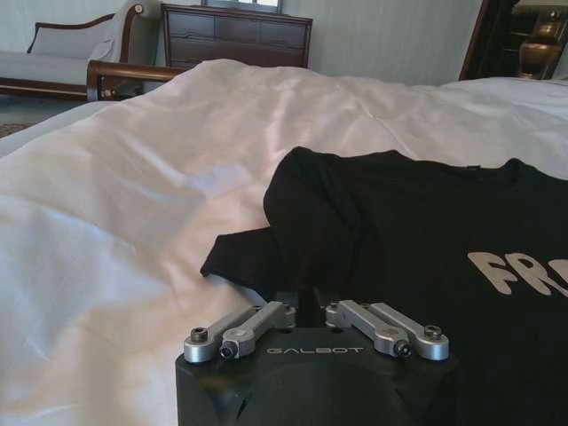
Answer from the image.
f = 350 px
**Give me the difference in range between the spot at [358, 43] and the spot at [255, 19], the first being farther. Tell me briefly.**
Around 0.56 meters deeper.

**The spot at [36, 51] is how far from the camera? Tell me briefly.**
2.99 meters, roughly.

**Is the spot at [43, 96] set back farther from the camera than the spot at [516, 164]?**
yes

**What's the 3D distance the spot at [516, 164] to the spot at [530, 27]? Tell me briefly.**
Looks like 3.47 meters.

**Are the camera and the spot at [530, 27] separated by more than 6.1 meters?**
no

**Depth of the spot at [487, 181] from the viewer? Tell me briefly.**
0.42 meters, roughly.

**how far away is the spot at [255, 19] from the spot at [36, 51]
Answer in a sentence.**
The distance is about 1.93 meters.

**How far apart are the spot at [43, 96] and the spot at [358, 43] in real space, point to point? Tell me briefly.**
Around 2.72 meters, point to point.

